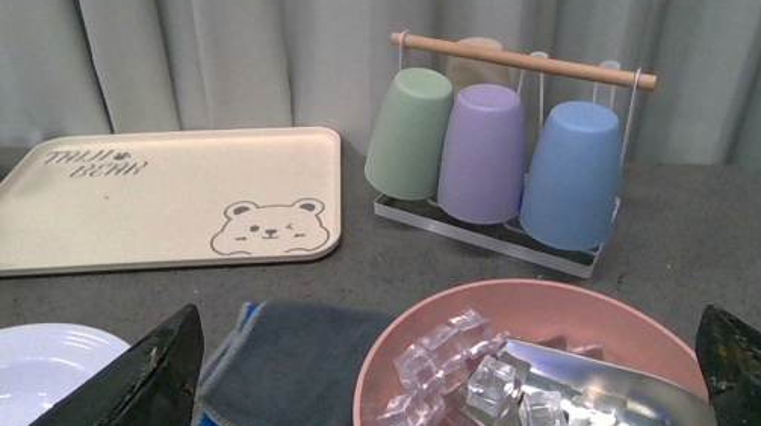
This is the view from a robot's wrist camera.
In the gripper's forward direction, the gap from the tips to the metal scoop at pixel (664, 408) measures 5.3 inches.
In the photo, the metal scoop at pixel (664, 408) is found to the right of the gripper.
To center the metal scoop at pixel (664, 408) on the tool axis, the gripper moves 5.3 inches to the right and 7.2 inches down.
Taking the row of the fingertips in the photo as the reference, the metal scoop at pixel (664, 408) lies below it.
